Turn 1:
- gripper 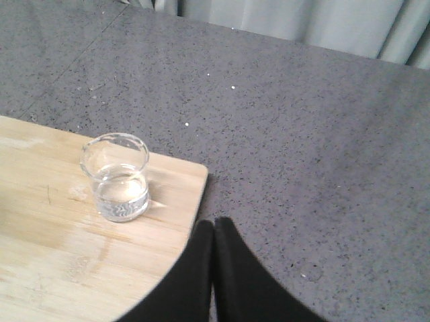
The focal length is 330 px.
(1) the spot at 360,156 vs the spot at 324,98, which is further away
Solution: The spot at 324,98
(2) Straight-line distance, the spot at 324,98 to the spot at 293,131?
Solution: About 9 cm
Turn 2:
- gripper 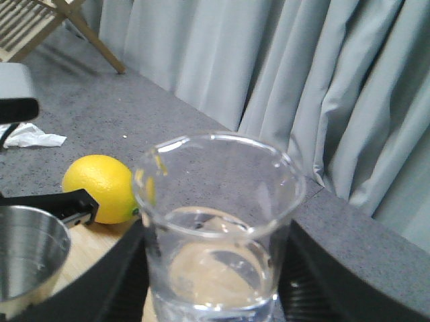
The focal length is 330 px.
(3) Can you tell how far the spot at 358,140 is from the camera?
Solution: About 50 cm
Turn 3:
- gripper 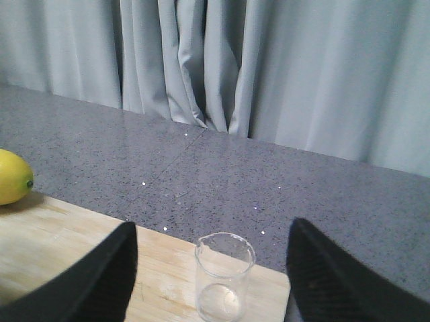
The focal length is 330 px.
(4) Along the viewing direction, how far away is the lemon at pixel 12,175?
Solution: About 36 cm
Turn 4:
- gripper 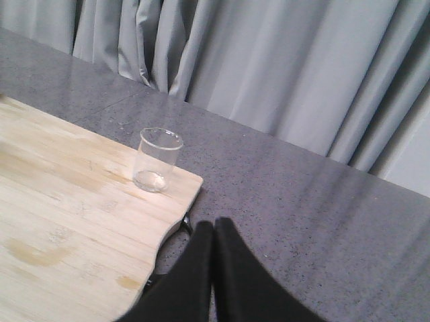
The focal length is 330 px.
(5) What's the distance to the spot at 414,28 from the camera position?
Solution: About 61 cm
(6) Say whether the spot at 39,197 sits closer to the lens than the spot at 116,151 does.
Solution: Yep
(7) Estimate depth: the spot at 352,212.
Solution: About 54 cm
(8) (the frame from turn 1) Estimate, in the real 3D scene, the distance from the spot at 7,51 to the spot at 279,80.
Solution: About 37 cm
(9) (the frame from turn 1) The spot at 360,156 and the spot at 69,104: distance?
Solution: About 35 cm
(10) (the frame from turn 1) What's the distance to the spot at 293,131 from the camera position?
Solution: About 40 cm
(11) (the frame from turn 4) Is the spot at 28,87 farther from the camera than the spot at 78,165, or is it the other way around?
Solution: The spot at 28,87
